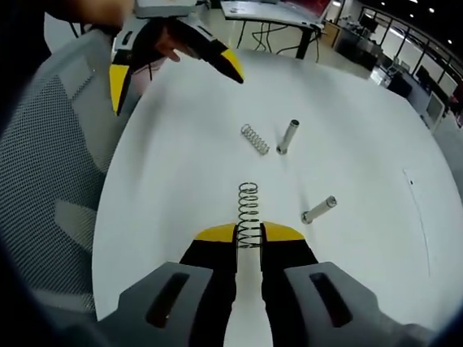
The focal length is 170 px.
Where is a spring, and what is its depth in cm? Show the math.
Position in the image: (257, 142)
Opposite edges: (243, 126), (267, 153)
Size in the image = √((267 − 243)² + (153 − 126)²) = 36 px
True size ≈ 5.4 cm
Depth = focal length × true size / size in the image = 170 × 5.4 / 36 = 25.5 cm
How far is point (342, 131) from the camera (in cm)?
30.8
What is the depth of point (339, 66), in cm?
303.2
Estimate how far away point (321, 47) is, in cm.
370.9
